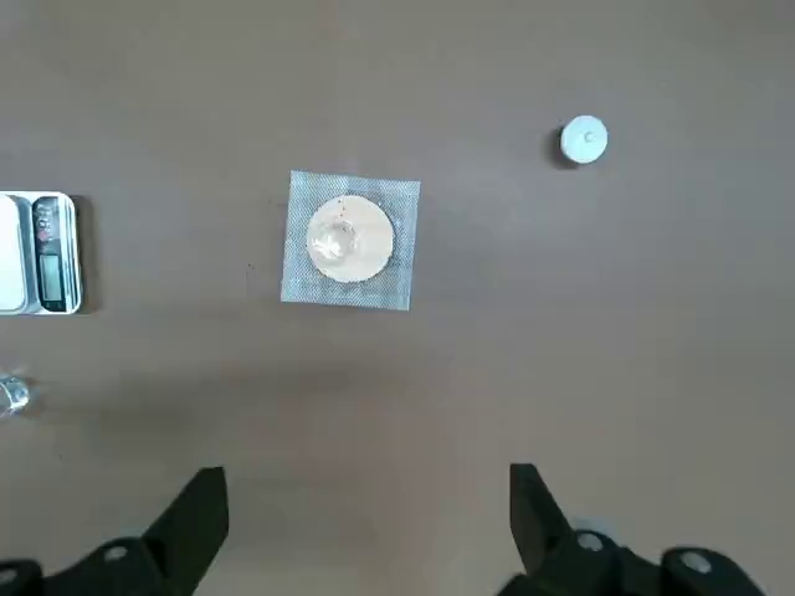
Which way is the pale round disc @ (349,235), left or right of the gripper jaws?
The answer is left.

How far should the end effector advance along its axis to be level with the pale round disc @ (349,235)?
Approximately 0.315 meters.

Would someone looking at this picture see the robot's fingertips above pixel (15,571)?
Yes.

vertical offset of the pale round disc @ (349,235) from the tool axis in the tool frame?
Go 0.080 meters up.

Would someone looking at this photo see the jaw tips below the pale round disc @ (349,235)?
Yes.

